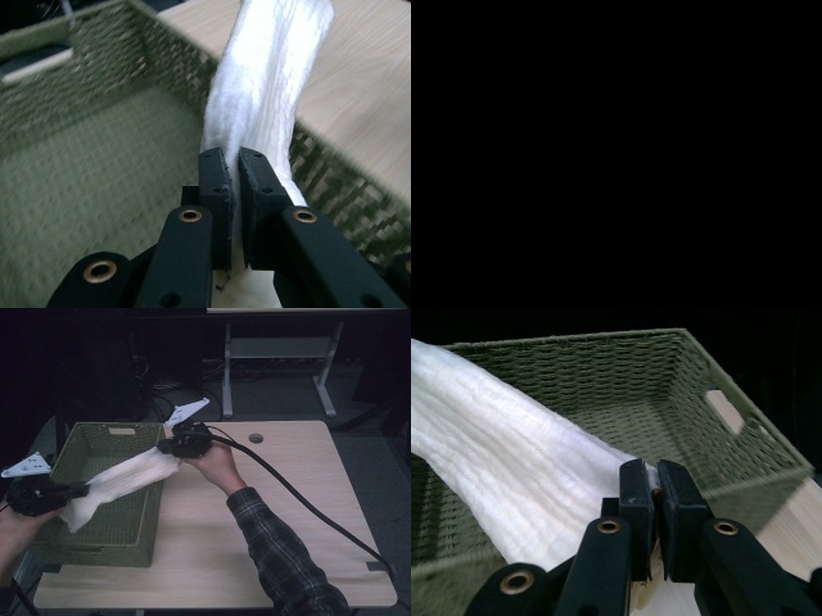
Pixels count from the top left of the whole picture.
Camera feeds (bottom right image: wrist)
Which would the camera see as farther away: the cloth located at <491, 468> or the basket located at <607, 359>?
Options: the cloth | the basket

the basket

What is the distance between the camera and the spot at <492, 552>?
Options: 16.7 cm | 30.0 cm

16.7 cm

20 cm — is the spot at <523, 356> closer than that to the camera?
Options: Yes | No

No

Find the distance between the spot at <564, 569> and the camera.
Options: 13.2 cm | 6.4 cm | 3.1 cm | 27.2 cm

6.4 cm

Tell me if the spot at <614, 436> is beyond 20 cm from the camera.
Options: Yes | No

Yes

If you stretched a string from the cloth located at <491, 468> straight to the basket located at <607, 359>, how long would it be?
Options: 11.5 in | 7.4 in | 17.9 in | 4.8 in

11.5 in

